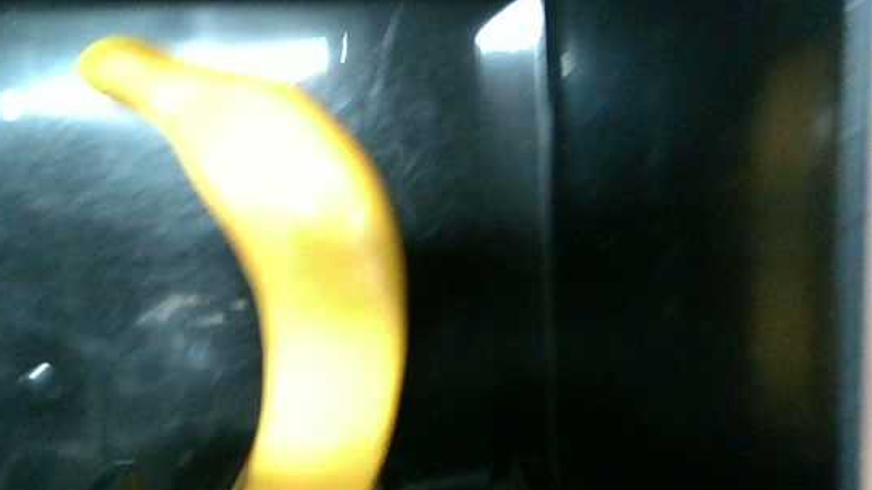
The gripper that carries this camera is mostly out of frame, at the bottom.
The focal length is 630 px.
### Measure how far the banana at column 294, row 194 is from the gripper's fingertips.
That's about 7.6 centimeters.

